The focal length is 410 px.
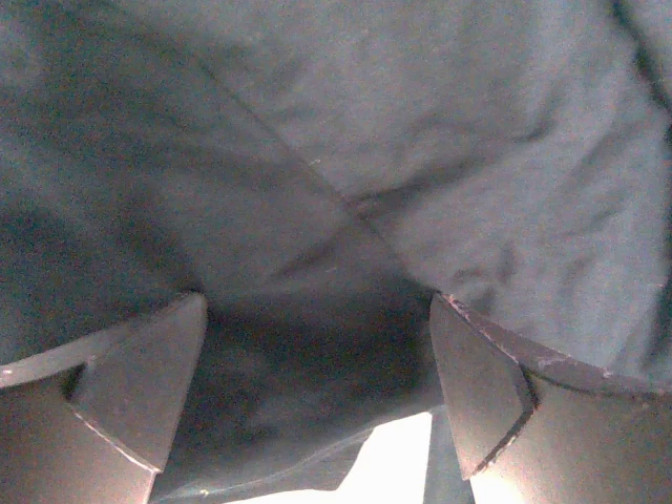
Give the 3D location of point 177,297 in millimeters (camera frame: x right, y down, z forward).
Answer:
(-50, 14, 136)

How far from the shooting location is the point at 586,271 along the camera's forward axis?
0.20 meters

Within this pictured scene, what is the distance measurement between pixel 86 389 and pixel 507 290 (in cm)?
16.6

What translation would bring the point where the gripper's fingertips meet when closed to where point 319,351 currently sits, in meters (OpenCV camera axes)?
(0.002, 0.022, 0.018)

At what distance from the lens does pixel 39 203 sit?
0.12 m

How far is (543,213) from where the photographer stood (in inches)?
6.96

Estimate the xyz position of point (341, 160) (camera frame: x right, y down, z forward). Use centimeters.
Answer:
(0.5, -3.2, 14.0)

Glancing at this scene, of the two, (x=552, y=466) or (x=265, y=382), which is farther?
(x=265, y=382)

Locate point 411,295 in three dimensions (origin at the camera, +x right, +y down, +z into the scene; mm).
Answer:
(34, 16, 169)

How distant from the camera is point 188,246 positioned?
5.27 inches

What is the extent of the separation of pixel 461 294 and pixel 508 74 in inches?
3.43

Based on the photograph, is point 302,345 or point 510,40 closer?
point 510,40

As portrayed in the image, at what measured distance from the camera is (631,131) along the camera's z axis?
0.18 m

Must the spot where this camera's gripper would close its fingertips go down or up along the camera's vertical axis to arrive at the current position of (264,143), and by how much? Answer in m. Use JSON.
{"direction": "up", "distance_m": 0.052}

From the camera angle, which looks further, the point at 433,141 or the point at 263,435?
the point at 263,435

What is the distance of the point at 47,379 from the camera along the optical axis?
0.236 ft

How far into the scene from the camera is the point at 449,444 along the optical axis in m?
0.23

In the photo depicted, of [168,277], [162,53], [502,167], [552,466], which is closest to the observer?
[552,466]

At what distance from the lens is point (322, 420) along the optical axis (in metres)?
0.17

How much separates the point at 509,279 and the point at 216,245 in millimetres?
127

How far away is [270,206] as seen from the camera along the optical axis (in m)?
0.14

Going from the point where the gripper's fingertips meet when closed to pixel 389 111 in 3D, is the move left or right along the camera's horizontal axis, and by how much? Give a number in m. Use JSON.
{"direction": "right", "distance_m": 0.026}

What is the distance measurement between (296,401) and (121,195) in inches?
4.02

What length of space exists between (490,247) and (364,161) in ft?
0.23

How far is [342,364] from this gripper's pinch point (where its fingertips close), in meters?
0.04

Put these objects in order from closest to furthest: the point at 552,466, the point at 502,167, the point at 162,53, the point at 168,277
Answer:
the point at 552,466, the point at 162,53, the point at 168,277, the point at 502,167

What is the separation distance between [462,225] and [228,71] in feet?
0.33
